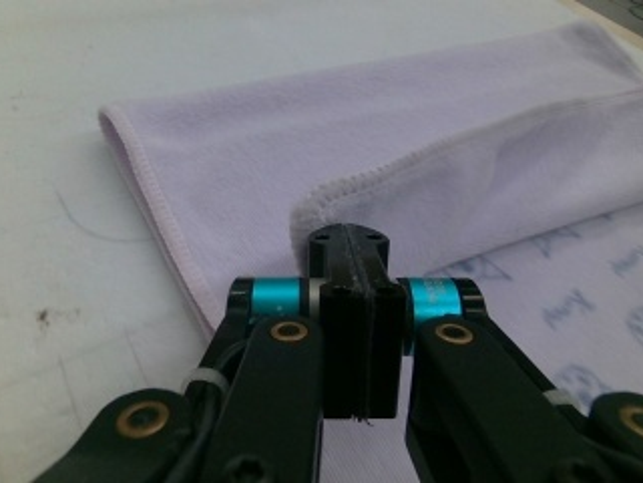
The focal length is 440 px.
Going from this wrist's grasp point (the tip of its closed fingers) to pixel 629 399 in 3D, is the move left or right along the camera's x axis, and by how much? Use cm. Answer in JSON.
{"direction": "right", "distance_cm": 3.7}

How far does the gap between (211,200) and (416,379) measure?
0.409ft

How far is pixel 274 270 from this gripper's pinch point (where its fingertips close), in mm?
53

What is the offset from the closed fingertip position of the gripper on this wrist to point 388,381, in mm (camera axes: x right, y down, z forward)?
(8, 20, -30)

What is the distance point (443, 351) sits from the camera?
0.069m

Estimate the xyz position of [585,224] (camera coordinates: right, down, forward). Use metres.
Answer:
(0.131, -0.008, 0.221)

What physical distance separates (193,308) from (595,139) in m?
0.212

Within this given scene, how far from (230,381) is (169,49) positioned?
226mm

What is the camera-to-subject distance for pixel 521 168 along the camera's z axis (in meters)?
0.199

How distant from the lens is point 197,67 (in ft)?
0.774

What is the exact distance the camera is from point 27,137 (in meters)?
0.176

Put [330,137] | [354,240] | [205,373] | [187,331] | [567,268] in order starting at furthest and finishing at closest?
[330,137], [567,268], [187,331], [354,240], [205,373]

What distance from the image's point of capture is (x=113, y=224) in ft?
0.519

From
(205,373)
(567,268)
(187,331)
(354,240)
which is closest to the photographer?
(205,373)

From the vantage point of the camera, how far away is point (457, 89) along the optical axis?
276mm

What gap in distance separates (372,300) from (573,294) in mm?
144

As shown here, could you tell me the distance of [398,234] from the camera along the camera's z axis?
0.156 m

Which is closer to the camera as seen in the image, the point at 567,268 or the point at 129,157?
the point at 129,157

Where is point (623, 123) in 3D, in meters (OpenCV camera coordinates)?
(0.158, -0.062, 0.234)

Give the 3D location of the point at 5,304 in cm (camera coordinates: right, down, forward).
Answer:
(-9.9, 2.0, 13.1)

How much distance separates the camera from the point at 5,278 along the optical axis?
13.6 cm

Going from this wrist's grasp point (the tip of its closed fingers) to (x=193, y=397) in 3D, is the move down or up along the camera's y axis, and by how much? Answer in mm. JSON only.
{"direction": "down", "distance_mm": 17}

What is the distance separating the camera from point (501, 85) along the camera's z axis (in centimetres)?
29.1

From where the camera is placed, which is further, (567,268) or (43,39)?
(43,39)

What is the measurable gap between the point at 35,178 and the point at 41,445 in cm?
10.3

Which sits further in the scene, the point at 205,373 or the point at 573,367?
the point at 573,367
